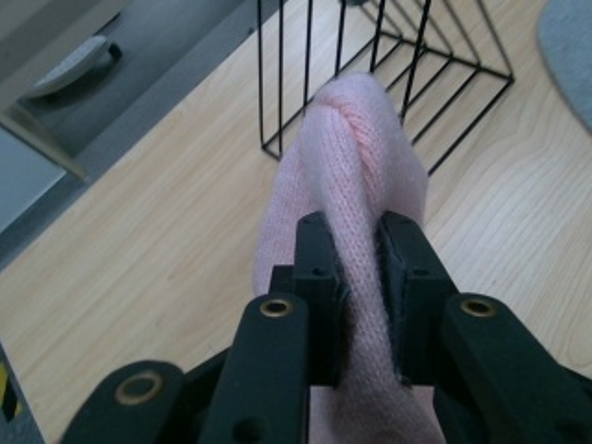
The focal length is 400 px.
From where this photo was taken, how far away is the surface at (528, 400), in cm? 5.1cm
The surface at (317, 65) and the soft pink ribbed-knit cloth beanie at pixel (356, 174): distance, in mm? 384mm
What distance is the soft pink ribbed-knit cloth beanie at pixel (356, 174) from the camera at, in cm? 10.1cm
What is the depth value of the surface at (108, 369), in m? 0.353m
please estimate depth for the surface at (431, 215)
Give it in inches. 12.7in
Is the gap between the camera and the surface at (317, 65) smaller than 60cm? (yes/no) yes
